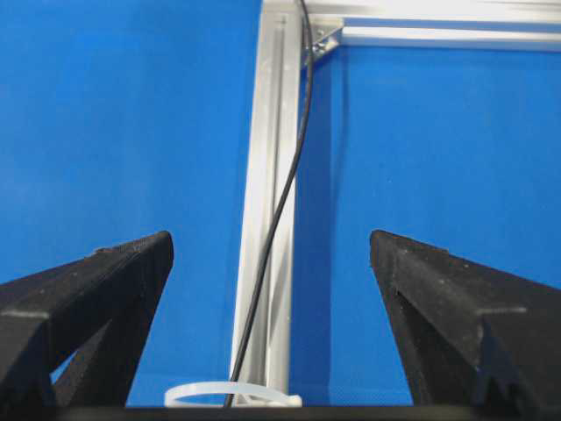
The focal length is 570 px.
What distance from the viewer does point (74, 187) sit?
0.364 meters

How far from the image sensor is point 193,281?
13.16 inches

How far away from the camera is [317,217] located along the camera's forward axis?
0.355 metres

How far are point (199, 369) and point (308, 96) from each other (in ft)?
0.595

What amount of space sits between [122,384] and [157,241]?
0.112 ft

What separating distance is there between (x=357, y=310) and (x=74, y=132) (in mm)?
219

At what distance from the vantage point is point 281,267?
1.013 ft

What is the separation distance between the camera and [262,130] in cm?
35.0

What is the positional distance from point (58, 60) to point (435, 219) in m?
0.286

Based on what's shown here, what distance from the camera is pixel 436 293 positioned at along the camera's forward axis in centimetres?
10.3

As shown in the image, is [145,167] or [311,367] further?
[145,167]

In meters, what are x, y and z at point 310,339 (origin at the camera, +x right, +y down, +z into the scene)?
(0.019, 0.068, 0.318)

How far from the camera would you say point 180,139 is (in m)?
0.379

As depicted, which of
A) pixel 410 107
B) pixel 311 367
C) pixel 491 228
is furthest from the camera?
pixel 410 107

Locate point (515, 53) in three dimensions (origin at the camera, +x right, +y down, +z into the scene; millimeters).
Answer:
(177, -123, 422)

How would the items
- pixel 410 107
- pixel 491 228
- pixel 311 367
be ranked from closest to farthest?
pixel 311 367 < pixel 491 228 < pixel 410 107

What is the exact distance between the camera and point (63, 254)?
0.343m

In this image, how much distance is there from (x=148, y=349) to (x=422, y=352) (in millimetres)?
222

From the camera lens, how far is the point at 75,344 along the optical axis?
0.092 metres

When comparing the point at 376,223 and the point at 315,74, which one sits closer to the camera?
the point at 376,223

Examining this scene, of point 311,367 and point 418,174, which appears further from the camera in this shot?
point 418,174

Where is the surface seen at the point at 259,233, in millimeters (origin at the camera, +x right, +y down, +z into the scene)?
(-10, 8, 319)

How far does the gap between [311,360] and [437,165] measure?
0.155 m
